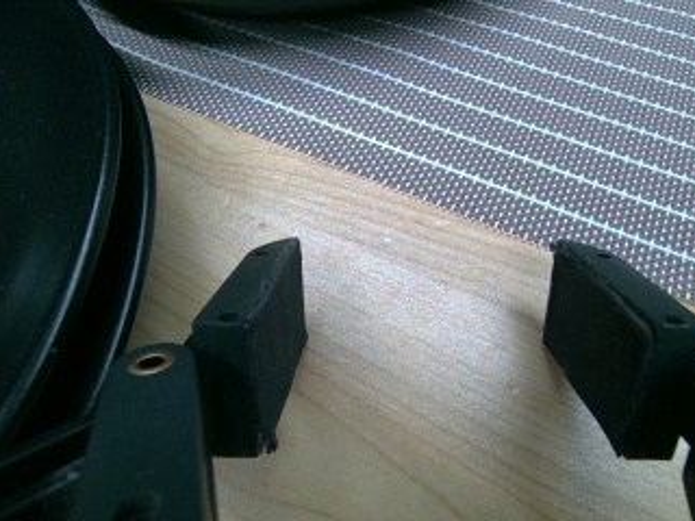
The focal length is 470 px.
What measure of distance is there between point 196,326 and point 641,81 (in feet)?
0.495

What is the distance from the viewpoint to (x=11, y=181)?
10.9 centimetres

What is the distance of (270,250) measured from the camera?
90 mm

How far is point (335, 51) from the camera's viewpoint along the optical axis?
0.155m

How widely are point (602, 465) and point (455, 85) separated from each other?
4.39 inches

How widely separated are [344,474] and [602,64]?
0.145 metres

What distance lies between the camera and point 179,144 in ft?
0.456

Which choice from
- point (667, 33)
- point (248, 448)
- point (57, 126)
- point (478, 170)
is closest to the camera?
point (248, 448)

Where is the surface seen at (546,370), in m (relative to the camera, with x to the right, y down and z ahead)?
(0.044, 0.024, 0.100)

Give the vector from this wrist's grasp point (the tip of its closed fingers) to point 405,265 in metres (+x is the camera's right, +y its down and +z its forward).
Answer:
(-0.004, -0.007, 0.003)

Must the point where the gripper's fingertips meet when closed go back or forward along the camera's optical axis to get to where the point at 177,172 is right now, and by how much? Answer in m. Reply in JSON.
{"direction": "forward", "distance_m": 0.023}

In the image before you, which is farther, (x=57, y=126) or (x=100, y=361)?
(x=57, y=126)

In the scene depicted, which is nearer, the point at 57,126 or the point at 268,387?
the point at 268,387

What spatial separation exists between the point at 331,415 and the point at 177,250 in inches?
2.25

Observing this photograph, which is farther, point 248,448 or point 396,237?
point 396,237

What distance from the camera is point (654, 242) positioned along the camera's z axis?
11.3 cm

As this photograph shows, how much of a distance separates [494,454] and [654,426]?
0.120 ft

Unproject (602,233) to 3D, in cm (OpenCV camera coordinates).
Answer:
(6.5, -0.7, 11.5)

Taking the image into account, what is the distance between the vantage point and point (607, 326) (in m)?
0.069

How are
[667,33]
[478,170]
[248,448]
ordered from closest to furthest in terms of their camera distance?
1. [248,448]
2. [478,170]
3. [667,33]

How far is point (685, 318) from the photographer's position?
0.059 meters

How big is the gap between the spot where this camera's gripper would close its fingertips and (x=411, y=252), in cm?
1.2

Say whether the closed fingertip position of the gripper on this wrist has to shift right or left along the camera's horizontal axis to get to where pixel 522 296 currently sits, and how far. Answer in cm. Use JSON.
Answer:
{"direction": "right", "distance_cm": 2.3}

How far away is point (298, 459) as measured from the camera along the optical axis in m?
0.095

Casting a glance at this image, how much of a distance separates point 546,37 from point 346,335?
123 mm

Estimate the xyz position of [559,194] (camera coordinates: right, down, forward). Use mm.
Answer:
(57, -18, 122)

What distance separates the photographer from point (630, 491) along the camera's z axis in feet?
0.284
